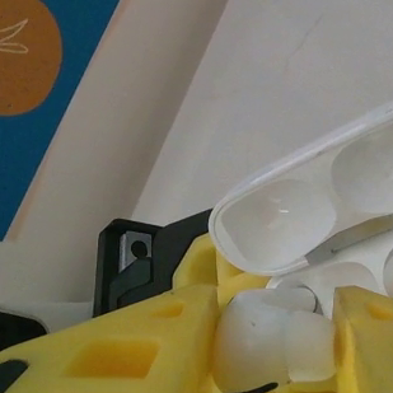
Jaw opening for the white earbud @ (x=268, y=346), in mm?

20

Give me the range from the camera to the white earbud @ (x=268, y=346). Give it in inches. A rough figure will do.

3

